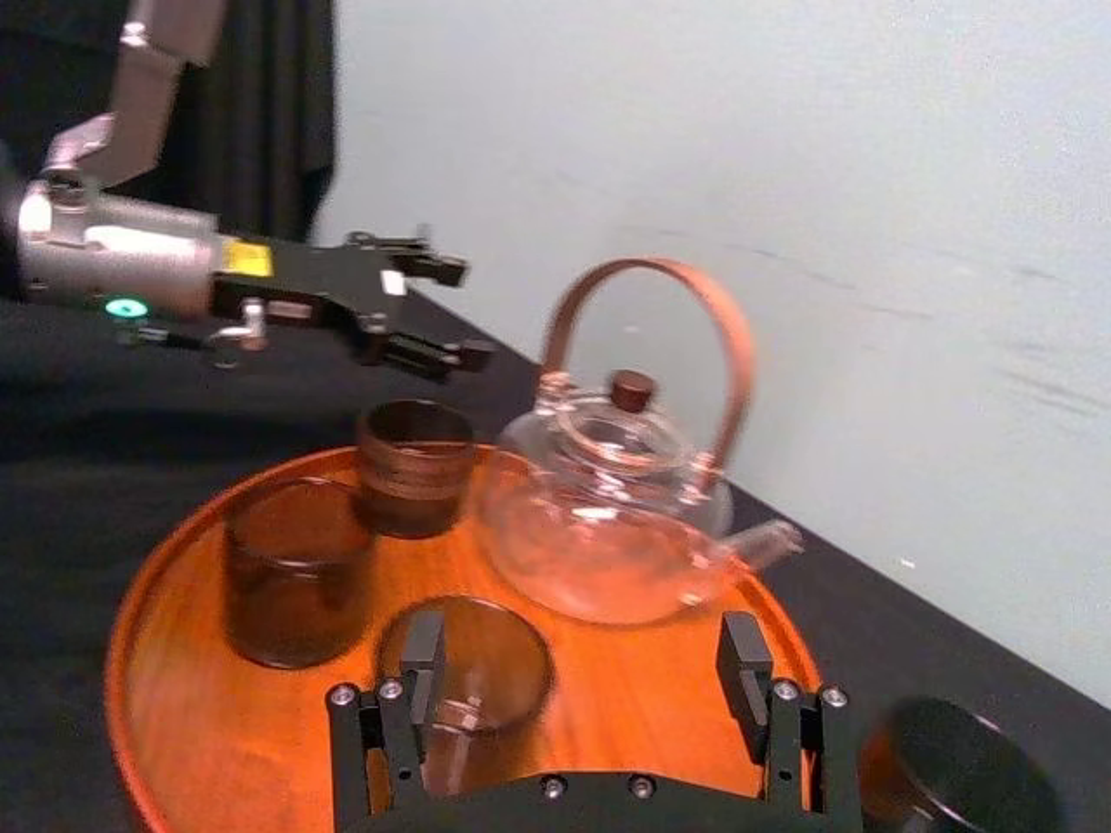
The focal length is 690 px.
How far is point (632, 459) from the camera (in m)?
0.36
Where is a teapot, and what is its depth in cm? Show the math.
Pixel: (603, 512)
Opposite edges: (576, 281), (661, 619)
Size in the image = √((661 - 576)² + (619 - 281)²) = 349 px
Actual size ≈ 19.2 cm
Distance = focal length × actual size / size in the image = 690 × 19.2 / 349 = 38.0 cm
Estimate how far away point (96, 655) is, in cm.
29.3
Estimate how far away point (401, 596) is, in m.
0.36
